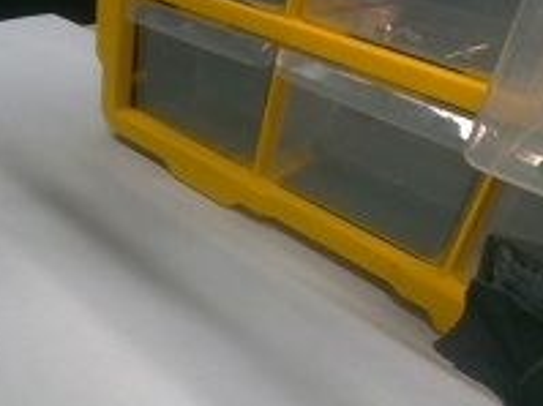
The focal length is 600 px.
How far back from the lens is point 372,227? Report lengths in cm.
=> 33.5 centimeters
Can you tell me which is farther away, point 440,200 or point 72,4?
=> Point 72,4
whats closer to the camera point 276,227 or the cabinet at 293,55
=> The cabinet at 293,55
